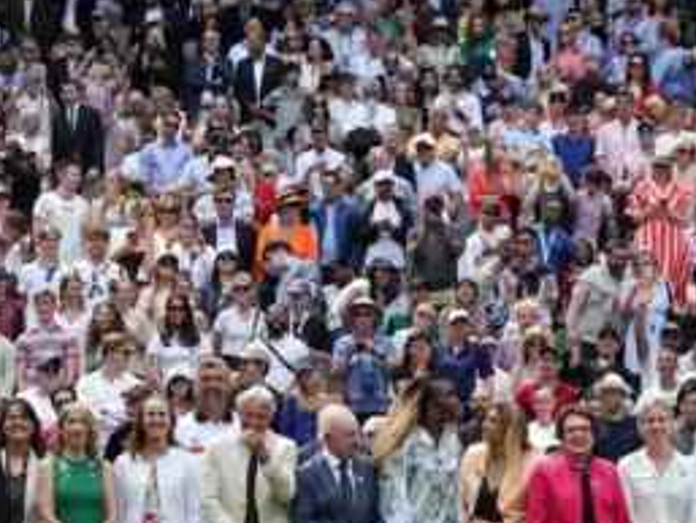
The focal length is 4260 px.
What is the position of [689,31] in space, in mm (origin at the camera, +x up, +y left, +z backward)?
(1760, -2608, -32594)

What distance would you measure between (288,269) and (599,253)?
1.95 m

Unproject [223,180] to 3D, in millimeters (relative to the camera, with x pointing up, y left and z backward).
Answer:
(511, 783, -26736)

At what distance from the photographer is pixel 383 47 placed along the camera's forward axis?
3097cm

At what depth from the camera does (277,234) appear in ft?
85.6

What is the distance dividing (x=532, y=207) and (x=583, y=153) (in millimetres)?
1326

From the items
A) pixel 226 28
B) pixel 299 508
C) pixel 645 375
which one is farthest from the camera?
pixel 226 28

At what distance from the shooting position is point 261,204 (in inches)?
1063

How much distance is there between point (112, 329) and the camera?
2345 centimetres

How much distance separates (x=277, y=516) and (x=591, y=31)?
42.0 feet

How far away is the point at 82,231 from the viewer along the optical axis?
85.8ft

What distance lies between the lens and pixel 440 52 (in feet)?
102

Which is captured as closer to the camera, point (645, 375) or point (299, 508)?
point (299, 508)

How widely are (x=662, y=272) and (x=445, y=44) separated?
5775 millimetres

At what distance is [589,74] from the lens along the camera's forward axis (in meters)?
30.7

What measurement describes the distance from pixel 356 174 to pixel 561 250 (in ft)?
5.91

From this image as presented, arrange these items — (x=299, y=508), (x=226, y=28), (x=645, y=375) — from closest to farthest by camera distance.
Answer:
(x=299, y=508) → (x=645, y=375) → (x=226, y=28)

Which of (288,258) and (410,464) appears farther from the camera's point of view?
(288,258)

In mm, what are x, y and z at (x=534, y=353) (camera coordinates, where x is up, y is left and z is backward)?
(-488, -991, -22613)

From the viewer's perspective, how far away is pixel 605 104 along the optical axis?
2862 centimetres

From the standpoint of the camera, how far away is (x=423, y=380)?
20.3 meters

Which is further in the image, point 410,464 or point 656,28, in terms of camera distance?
point 656,28

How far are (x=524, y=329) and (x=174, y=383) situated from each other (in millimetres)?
2696
